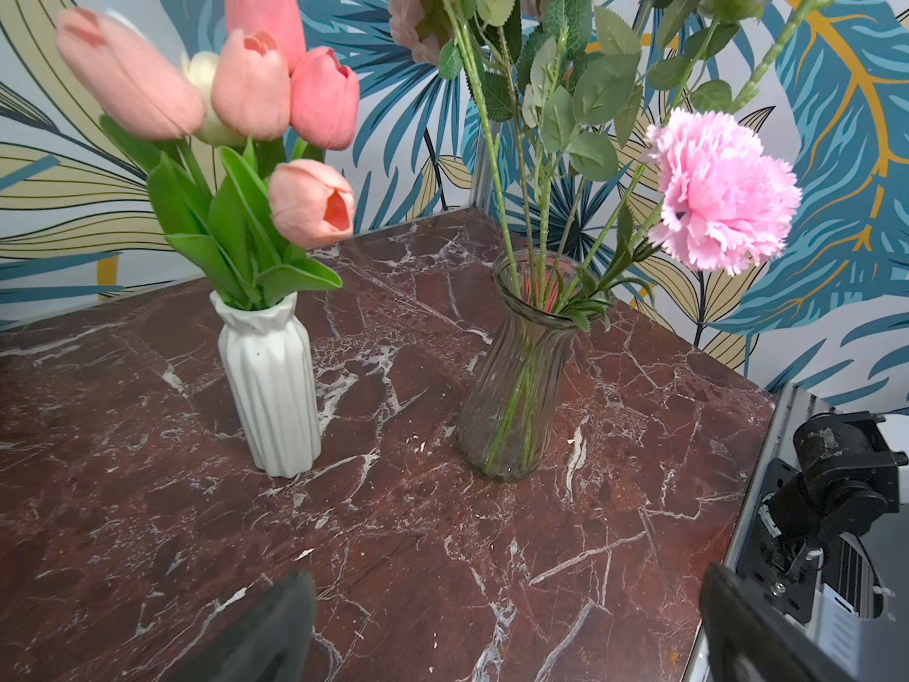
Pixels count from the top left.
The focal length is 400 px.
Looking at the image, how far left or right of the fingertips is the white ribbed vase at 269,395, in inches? Left by 7.2 in
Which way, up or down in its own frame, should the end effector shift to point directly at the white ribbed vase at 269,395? Down
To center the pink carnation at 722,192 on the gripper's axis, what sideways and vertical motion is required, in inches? Right by 3.4 in and up by 2.8 in
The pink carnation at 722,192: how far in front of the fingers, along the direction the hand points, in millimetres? ~108 mm
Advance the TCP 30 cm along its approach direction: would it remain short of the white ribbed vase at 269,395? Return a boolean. False
